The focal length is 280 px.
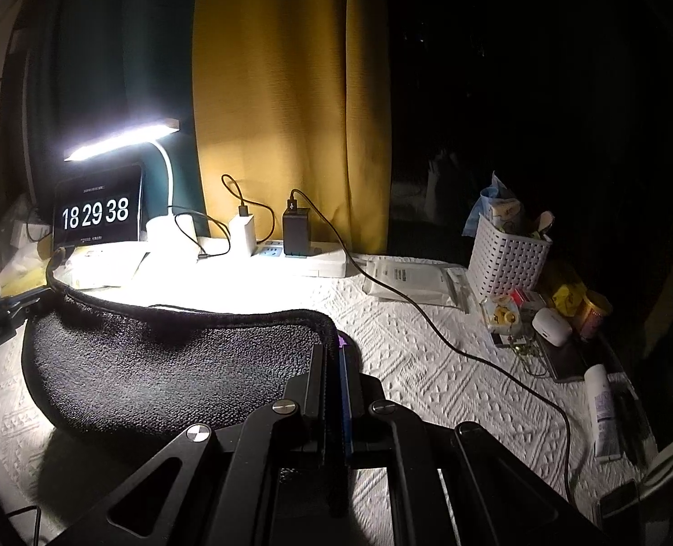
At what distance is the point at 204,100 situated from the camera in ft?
1.156

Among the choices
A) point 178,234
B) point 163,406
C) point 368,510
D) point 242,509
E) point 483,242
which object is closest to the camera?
point 242,509

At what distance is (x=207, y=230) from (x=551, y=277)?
64.6cm

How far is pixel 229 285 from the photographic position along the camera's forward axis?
0.387 metres

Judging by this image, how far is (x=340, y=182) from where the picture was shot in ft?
1.342

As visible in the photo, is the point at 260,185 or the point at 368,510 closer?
the point at 368,510

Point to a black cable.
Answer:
(431, 323)

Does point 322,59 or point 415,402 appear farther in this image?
point 322,59

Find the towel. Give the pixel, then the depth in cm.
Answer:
(176,363), 14.8 cm

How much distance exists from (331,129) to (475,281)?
316mm

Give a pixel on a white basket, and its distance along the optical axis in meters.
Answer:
[507, 259], 0.333 meters

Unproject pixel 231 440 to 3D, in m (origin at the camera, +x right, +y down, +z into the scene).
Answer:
(-0.029, 0.047, 0.064)

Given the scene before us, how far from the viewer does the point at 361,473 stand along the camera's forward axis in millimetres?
177

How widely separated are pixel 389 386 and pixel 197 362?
0.184 metres

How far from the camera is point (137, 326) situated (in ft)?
0.543

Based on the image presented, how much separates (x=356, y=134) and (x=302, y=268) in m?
0.213

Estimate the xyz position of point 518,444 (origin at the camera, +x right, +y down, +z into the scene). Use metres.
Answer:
(0.171, 0.159, 0.182)

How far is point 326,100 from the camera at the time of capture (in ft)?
1.093

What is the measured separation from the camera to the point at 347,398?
0.268ft

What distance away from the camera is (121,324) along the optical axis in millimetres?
166
